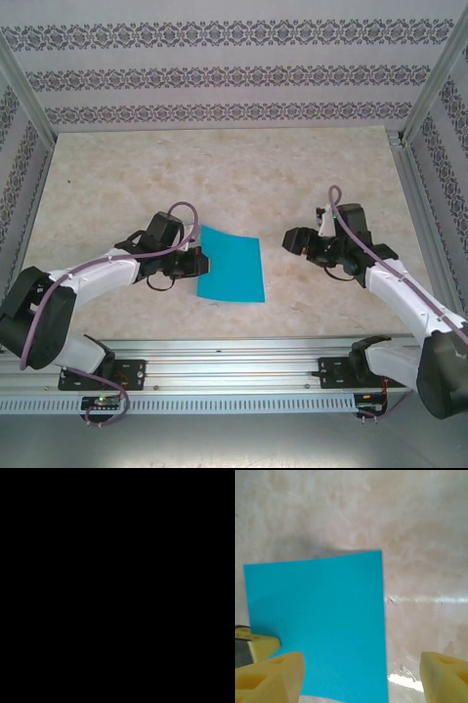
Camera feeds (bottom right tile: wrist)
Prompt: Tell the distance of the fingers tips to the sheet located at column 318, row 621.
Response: About 16.3 cm.

